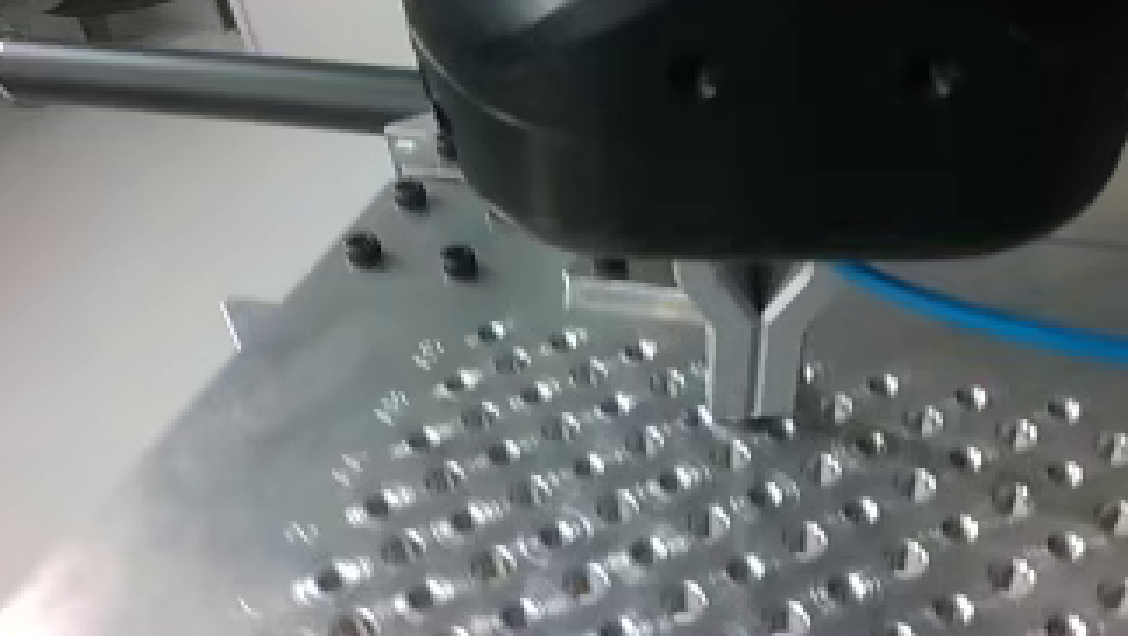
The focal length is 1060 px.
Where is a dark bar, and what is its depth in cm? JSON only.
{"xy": [323, 96], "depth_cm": 45.7}
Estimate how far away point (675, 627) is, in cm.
20.3
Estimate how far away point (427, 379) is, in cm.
26.4
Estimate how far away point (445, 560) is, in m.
0.219
